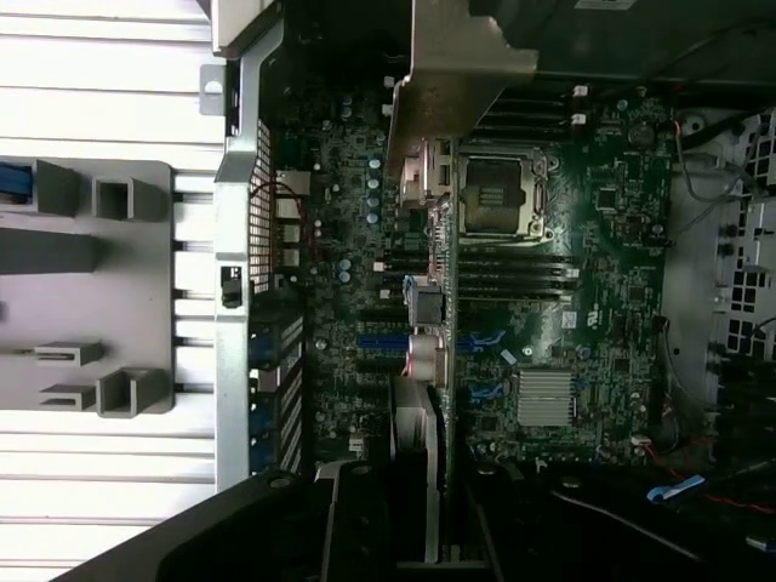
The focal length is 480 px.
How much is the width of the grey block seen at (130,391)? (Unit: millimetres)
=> 56 mm
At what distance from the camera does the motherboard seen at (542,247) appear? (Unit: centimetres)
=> 37.7 cm
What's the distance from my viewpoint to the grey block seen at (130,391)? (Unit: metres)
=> 0.379 m
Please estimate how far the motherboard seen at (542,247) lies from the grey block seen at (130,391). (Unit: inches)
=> 13.7 in
